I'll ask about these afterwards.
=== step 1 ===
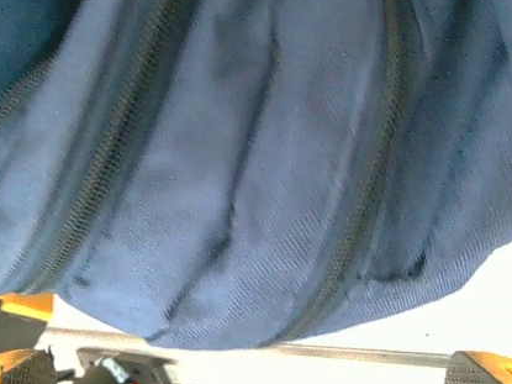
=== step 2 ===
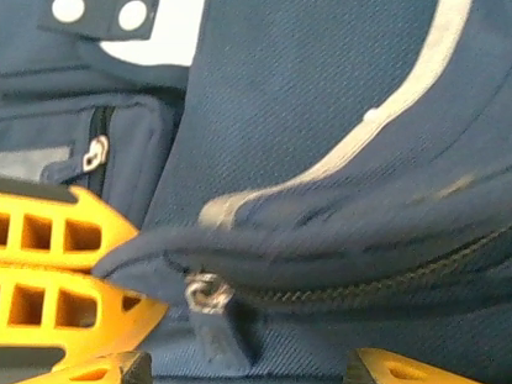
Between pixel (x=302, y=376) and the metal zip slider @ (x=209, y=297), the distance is 1.3 inches.
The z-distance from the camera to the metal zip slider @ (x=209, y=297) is 4.2 inches.
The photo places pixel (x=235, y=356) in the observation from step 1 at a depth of 15.0 inches.
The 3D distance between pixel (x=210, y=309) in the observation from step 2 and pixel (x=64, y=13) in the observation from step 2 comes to 7.5 inches.
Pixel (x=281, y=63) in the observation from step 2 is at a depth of 6.8 inches.
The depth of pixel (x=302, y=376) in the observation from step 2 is 4.7 inches.
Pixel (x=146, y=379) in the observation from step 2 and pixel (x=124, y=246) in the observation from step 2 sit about 1.4 inches from each other.
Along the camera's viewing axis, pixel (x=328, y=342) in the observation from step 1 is 11.8 inches out.
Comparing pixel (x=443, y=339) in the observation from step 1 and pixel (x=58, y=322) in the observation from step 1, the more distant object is pixel (x=58, y=322) in the observation from step 1.
